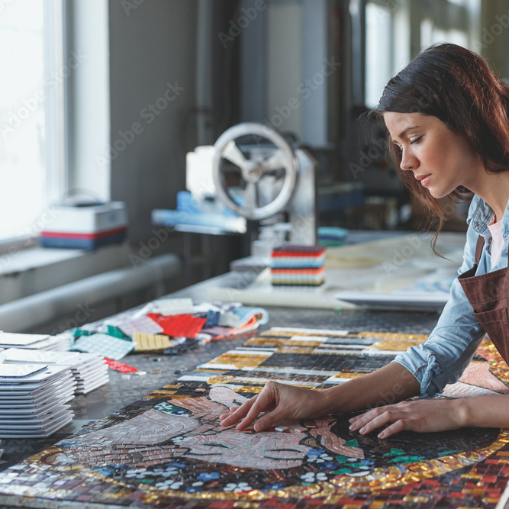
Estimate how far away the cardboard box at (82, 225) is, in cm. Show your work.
Edge pixels: (41, 229), (127, 224)
Real span: about 36.1 cm
Span in the image = sqrt((127 - 41)^2 + (229 - 224)^2) = 86 px
Focal length: about 750 px
Depth = focal length * real span / span in the image = 750 * 36.1 / 86 = 314.8 cm
